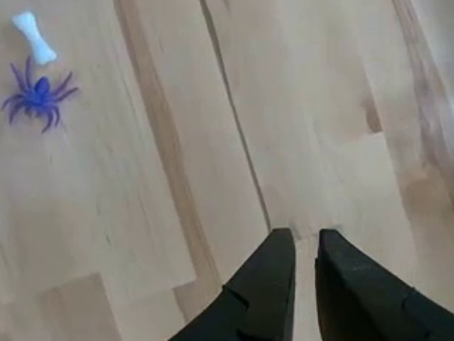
What's the image-vertical offset of the purple spider near (36,94) from the gripper's line in the wrist camera?

1.7 centimeters up.

Relative to the gripper, is the purple spider near (36,94) on the left?

Yes.

If the gripper moves 20 centimeters in the direction it points, is it still short of the purple spider near (36,94), or not?

No.

